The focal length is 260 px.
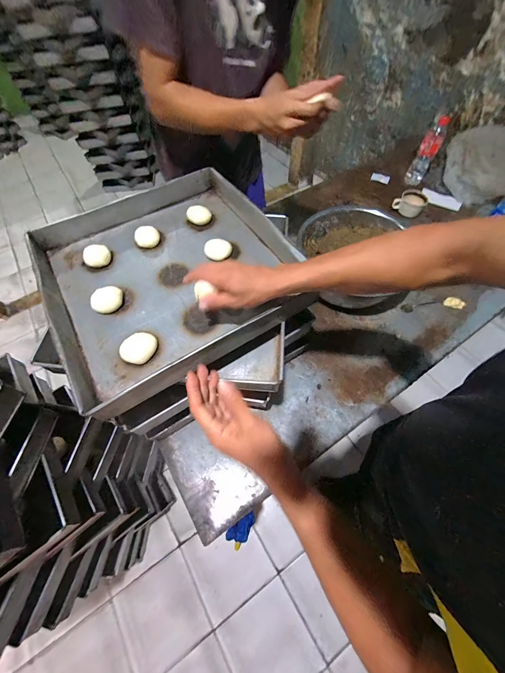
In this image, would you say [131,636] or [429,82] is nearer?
[131,636]

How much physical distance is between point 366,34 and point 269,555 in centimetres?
274.9

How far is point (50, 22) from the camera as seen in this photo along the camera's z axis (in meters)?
1.649

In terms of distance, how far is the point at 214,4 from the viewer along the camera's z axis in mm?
546

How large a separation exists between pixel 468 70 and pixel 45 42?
8.257 ft

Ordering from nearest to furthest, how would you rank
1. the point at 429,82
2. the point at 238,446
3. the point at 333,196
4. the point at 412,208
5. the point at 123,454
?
1. the point at 238,446
2. the point at 123,454
3. the point at 412,208
4. the point at 333,196
5. the point at 429,82

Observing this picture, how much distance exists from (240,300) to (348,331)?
1.530ft

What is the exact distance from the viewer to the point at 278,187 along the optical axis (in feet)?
8.436

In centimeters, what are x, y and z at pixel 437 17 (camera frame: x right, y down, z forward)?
(89.7, -154.3, 127.7)

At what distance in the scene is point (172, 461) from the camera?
0.607 metres

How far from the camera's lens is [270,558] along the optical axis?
1098 millimetres

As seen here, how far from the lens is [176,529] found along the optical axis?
112.8 cm

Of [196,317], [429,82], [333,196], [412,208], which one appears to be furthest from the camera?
[429,82]

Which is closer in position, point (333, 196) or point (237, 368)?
point (237, 368)

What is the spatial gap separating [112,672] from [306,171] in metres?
3.156

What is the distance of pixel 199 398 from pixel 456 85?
1.962 m

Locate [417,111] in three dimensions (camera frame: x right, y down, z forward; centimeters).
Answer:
(94.0, -128.0, 150.1)

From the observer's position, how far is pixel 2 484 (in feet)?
1.514

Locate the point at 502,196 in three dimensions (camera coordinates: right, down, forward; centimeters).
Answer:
(92.0, -51.8, 97.3)

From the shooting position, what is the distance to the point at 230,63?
61.3 cm

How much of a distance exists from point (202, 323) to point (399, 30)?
205.2 cm

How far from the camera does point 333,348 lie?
753 millimetres
